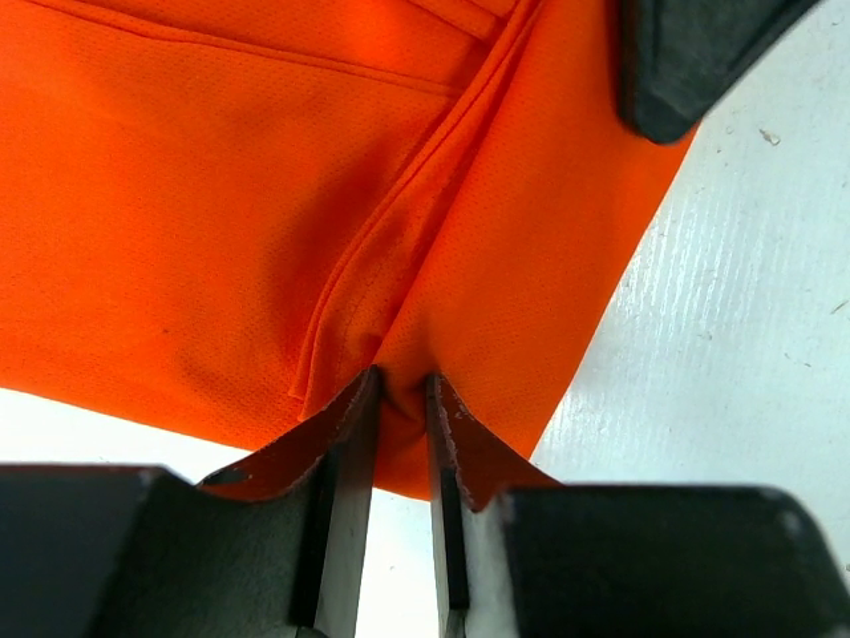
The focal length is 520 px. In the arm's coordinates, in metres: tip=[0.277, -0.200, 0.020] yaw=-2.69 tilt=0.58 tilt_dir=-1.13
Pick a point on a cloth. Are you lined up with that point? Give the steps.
Cloth: at (263, 200)
Going straight down, the gripper lands at: (402, 384)
Gap right in the picture ≈ -0.038 m
Gap up in the picture ≈ 0.051 m
Picture right, in the arm's axes = (cos(yaw), sin(yaw)) = (cos(-2.69), sin(-2.69)) = (-0.900, -0.436)
Picture up, in the arm's axes = (-sin(yaw), cos(yaw)) = (0.436, -0.900)
Move = gap right × picture right + gap up × picture up = -0.038 × (-0.900, -0.436) + 0.051 × (0.436, -0.900) = (0.056, -0.029) m
Target = tip + move = (0.277, -0.200) + (0.056, -0.029) = (0.333, -0.229) m
Length of the move = √(0.056² + (-0.029)²) = 0.063 m
Lined up (within 0.02 m)? 0.063 ≥ 0.02, so no
